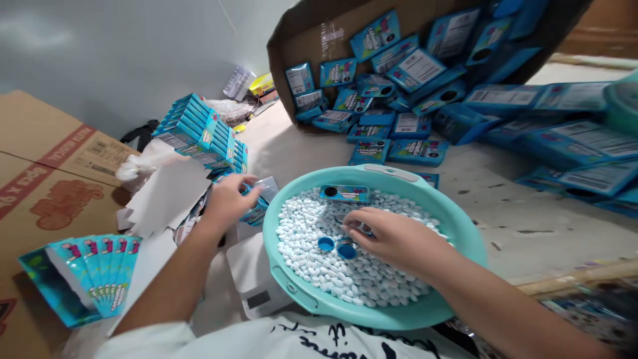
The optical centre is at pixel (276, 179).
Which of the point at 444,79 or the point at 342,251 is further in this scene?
the point at 444,79

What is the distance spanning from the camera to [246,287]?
13.14 inches

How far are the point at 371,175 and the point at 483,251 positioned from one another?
187 millimetres

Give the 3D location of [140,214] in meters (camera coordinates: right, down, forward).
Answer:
(-0.428, 0.145, 0.501)

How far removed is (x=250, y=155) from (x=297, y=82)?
14.26 inches

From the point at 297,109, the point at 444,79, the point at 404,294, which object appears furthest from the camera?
the point at 297,109

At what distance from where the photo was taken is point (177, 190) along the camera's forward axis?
51.0 cm

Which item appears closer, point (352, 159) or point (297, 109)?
point (352, 159)

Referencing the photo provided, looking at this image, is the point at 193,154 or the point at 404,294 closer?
the point at 404,294

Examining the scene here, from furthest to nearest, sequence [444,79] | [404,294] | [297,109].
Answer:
[297,109] > [444,79] > [404,294]

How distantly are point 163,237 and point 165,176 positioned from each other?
250 millimetres

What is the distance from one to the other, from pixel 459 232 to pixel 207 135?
54.6 cm

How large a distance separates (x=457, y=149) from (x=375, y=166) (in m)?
0.238

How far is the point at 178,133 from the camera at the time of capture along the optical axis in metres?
0.362

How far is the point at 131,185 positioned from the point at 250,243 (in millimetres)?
540

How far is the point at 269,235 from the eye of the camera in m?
0.314

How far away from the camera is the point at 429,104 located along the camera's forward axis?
1.213 feet

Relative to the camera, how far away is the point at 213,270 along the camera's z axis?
1.372ft

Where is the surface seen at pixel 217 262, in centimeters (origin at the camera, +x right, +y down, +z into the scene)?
(-15.6, 29.3, 42.6)

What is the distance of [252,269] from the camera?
0.351 metres

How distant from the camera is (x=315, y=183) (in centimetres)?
35.5

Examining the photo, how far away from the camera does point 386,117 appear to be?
1.405ft

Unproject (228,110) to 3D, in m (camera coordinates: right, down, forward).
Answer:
(-0.215, -0.419, 0.724)
